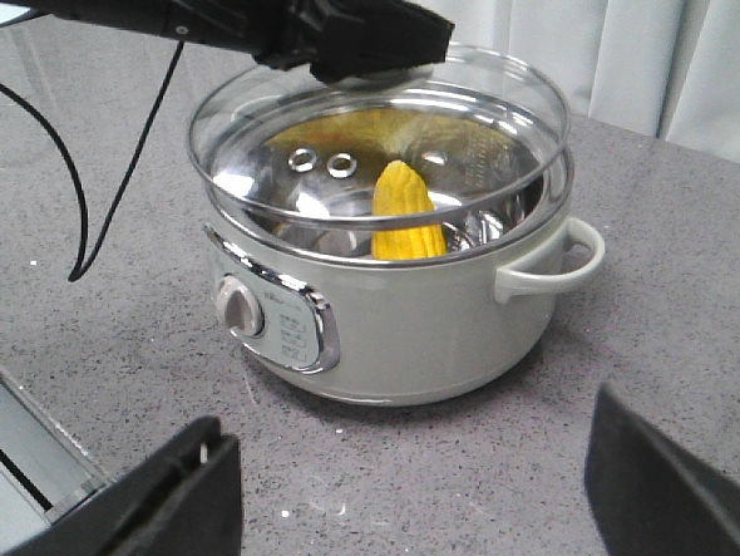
Operator: If the image were mirrored left-to-right, which side would the pot handle at (514, 281) be on relative to the yellow corn at (399, 193), right or left?
Robot: left
Operator: If the gripper moved right, as seen from its wrist camera, would that carry it toward the pot handle at (514, 281)?
Robot: yes
